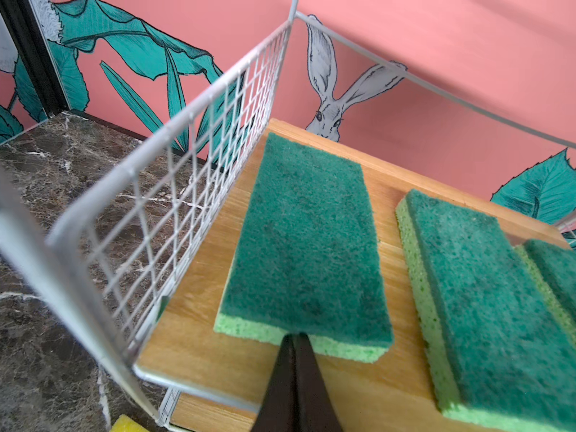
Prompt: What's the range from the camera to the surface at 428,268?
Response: around 130 millimeters

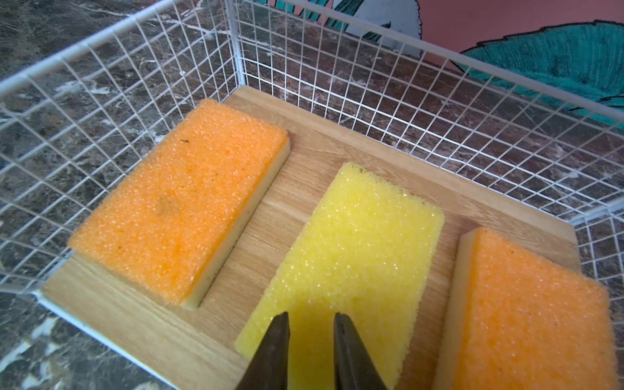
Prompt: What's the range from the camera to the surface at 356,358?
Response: around 68 millimeters

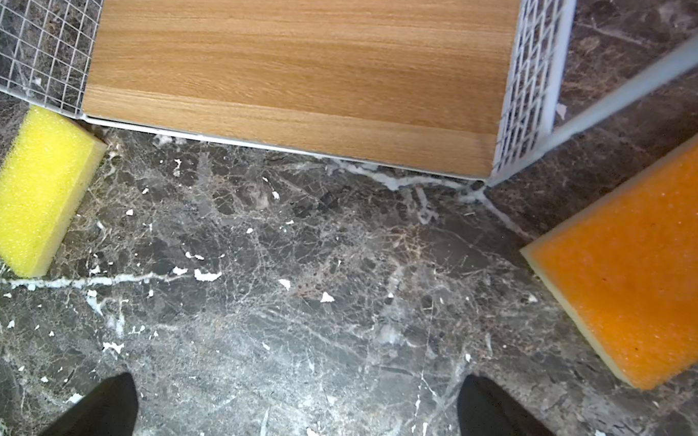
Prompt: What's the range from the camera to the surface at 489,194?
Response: around 210 millimeters

